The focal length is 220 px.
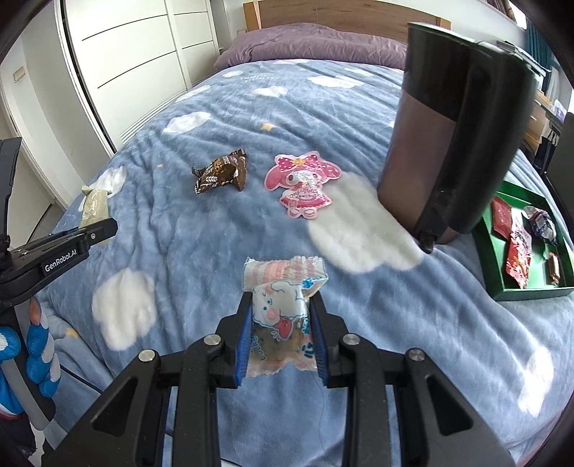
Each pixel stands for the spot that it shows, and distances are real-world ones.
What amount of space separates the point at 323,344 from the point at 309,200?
0.209 meters

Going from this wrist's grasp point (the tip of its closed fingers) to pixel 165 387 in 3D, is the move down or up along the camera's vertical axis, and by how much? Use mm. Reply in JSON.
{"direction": "down", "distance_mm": 18}

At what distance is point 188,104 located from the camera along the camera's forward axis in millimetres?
575

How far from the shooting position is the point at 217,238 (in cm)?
25.9

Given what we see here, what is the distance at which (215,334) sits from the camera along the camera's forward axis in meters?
0.080

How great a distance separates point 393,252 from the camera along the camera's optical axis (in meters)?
0.218

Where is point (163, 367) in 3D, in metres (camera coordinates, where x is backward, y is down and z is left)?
(-0.064, 0.047, 0.044)

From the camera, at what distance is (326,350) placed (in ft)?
0.242

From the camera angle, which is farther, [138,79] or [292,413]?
[138,79]

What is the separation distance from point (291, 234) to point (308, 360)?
159 mm

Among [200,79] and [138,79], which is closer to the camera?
[138,79]

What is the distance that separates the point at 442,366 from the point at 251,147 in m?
0.400

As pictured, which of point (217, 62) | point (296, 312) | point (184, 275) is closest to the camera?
point (296, 312)

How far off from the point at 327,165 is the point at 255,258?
0.556ft

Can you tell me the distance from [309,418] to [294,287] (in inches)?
5.41

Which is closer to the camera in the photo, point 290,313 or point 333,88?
point 290,313

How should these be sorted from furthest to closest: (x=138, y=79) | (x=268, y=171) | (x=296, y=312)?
1. (x=138, y=79)
2. (x=268, y=171)
3. (x=296, y=312)

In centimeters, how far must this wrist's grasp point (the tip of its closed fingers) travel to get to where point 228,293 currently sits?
10.8

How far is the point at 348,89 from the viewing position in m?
0.505

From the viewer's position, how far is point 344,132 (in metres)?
0.353

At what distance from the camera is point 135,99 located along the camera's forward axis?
783mm

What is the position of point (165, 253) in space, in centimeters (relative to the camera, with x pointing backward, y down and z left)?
(-25.9, 1.7, 14.8)

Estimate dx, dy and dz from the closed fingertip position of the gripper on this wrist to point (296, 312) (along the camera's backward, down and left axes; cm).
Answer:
(3.2, -0.4, -0.6)

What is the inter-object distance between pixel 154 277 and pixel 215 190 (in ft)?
0.489

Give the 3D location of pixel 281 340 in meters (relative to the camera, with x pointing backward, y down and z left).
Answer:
(-0.101, 0.049, -0.001)

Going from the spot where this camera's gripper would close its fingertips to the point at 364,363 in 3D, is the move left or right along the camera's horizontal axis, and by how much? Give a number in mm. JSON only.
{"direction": "right", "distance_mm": 27}

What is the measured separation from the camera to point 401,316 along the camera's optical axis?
0.181m
